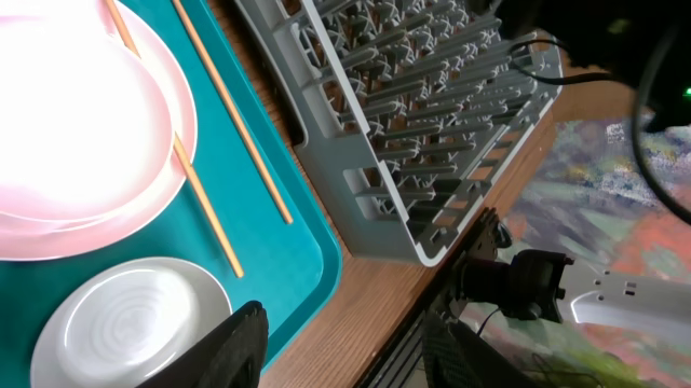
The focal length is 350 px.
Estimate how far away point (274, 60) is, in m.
0.311
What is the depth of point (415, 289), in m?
0.496
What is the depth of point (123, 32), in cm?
24.1
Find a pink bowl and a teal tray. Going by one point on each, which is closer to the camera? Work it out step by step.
Pink bowl: pixel (87, 127), depth ≈ 24.6 cm
Teal tray: pixel (288, 253), depth ≈ 36.3 cm
Compare the depths: 24.6 < 36.3
Answer: pink bowl
